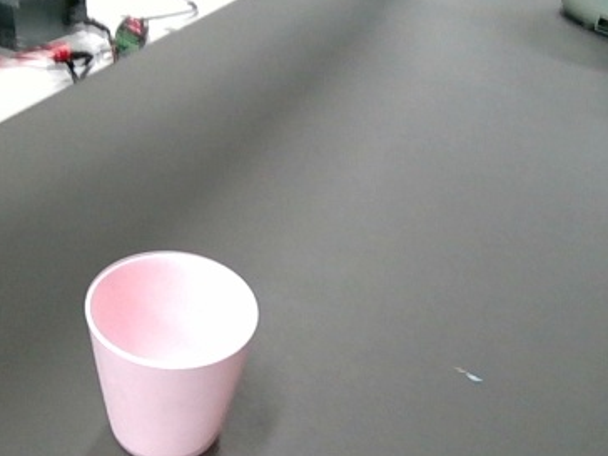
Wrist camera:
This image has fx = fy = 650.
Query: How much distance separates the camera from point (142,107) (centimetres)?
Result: about 63.1 centimetres
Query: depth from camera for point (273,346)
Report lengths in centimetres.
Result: about 39.1 centimetres
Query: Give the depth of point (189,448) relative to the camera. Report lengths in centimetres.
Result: about 30.1 centimetres
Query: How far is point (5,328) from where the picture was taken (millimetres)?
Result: about 365 millimetres
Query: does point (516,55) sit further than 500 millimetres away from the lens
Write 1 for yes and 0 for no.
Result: 1
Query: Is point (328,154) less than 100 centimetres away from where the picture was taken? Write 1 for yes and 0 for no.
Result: 1
